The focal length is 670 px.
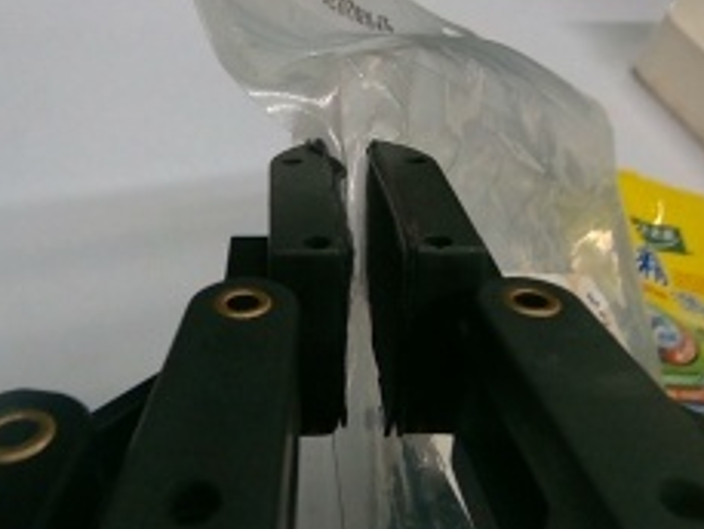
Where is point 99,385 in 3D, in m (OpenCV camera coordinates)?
(-0.079, 0.038, 0.206)

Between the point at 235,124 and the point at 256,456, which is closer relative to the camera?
the point at 256,456

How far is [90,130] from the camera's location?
0.267 m

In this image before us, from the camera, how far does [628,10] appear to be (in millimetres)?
604

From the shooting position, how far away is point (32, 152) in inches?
9.78

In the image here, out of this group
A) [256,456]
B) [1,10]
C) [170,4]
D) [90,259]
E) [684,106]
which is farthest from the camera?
[684,106]

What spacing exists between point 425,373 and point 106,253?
0.178 metres

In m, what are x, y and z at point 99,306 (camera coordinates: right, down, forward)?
(-0.086, 0.014, 0.222)

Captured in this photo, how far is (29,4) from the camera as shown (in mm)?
298

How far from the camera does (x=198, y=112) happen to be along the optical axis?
0.986 ft

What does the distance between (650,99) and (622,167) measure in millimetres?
111

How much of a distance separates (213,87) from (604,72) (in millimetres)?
322

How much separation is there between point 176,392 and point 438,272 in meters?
0.036

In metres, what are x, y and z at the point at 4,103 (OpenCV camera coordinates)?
(-0.141, -0.065, 0.257)

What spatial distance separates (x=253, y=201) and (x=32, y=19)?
0.447 feet

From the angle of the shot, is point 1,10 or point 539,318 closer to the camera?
point 539,318

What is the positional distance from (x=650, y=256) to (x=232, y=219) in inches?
8.87

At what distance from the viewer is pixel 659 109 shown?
50.1 cm

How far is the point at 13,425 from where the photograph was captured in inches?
2.33

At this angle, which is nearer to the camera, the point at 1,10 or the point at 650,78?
the point at 1,10

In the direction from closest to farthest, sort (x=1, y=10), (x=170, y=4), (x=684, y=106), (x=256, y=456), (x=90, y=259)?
1. (x=256, y=456)
2. (x=90, y=259)
3. (x=1, y=10)
4. (x=170, y=4)
5. (x=684, y=106)

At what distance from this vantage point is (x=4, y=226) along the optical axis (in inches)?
8.85

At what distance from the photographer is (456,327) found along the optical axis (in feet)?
0.280
